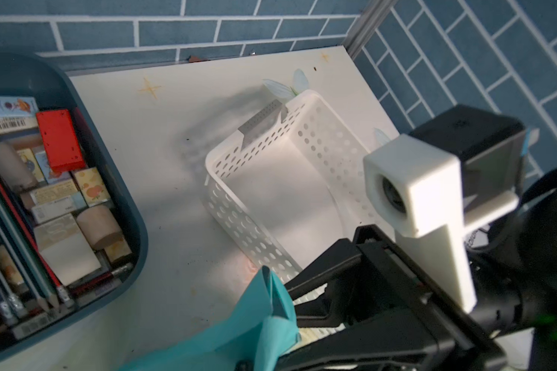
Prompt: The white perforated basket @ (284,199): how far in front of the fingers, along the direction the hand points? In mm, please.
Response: 286 mm in the pointing direction.

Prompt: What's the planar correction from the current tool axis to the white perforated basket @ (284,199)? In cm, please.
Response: You'd move 4.4 cm right and 5.5 cm down.

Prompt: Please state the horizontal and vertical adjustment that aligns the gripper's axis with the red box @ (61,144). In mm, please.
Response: You'd move 195 mm left and 38 mm up.

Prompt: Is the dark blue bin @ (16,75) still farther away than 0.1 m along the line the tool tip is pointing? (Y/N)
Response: Y

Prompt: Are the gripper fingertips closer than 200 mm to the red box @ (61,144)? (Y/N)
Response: N

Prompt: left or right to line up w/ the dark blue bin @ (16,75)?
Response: Left for the dark blue bin @ (16,75).

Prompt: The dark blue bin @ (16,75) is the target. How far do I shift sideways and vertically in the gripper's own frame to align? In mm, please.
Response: It's 234 mm left and 96 mm up.

